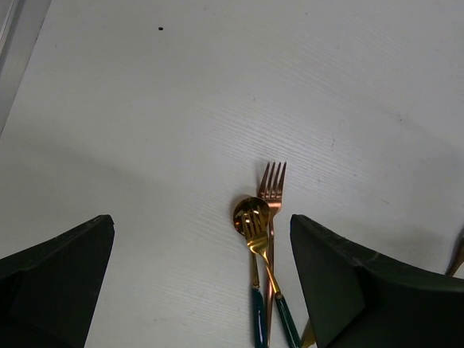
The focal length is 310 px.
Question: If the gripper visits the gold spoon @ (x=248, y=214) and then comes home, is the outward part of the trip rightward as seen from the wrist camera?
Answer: Yes

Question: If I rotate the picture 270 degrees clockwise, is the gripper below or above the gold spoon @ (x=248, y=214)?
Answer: Below

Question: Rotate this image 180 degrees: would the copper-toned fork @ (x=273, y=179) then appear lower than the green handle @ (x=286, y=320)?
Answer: Yes

